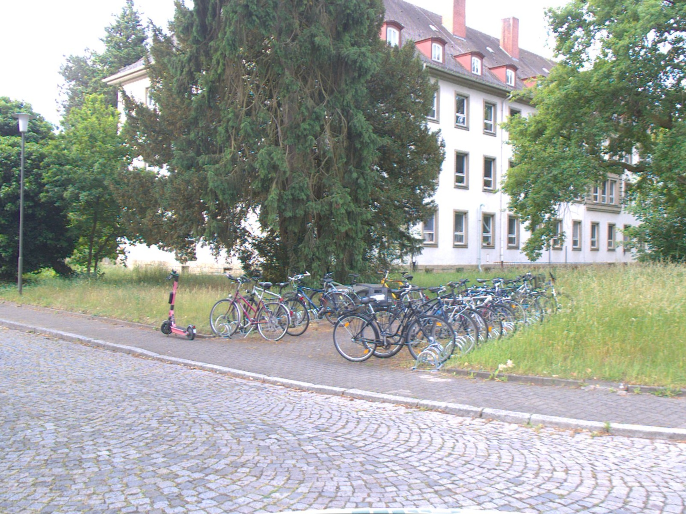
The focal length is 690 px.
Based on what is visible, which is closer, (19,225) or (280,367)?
(280,367)

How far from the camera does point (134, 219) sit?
27137 mm

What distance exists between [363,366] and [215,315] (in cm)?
427

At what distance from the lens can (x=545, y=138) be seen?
2995 centimetres

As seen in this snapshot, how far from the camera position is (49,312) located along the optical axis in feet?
62.1

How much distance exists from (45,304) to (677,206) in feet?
96.2

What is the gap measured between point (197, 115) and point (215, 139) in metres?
0.91

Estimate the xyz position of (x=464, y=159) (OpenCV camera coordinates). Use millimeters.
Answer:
(7620, -5841, 43144)

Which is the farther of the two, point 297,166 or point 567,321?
point 297,166

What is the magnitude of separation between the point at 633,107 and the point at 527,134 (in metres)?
6.92

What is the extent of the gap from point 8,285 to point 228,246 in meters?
11.5

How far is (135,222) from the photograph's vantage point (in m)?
22.3

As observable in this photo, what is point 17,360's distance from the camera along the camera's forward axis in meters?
10.8

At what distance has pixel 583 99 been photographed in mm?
28645

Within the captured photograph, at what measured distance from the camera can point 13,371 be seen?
387 inches

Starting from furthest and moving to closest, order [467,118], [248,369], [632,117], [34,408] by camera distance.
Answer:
1. [467,118]
2. [632,117]
3. [248,369]
4. [34,408]

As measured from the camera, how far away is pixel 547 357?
9.19 metres

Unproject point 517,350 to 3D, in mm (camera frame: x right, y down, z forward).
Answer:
(2420, 1237, 9523)

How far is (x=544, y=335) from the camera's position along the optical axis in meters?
9.73

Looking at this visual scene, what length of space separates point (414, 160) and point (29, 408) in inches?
674

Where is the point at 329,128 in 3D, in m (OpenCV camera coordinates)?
(-0.40, -3.57, 20.20)

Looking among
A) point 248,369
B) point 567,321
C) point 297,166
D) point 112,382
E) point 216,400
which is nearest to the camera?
point 216,400

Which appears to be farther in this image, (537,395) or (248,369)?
(248,369)
